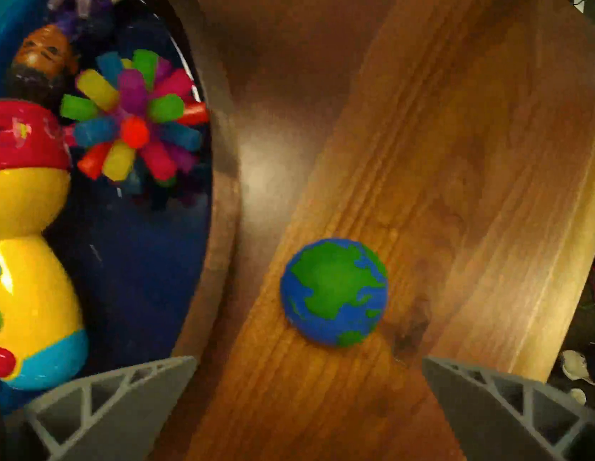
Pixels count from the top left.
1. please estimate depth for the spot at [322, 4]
It's 257 millimetres away.
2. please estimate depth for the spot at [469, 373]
It's 85 millimetres away.
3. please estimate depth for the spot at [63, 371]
It's 161 millimetres away.
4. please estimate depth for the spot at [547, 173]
It's 275 millimetres away.
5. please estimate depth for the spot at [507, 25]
It's 283 millimetres away.
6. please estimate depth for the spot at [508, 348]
It's 255 millimetres away.
